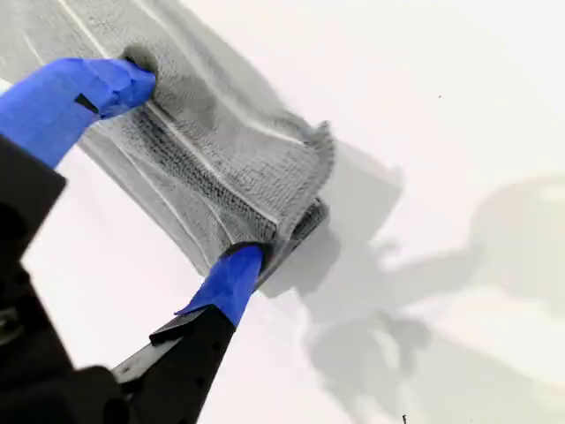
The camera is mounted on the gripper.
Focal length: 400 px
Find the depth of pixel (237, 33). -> 164 millimetres
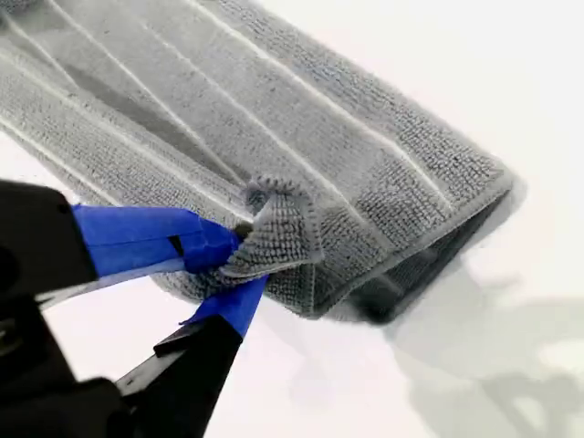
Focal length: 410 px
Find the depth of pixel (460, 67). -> 148 millimetres
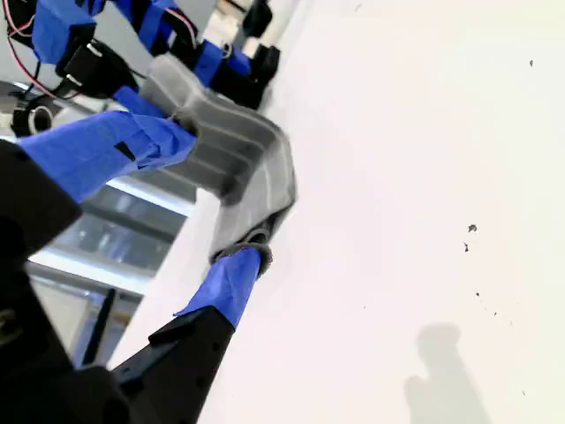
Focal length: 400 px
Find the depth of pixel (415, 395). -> 148 millimetres
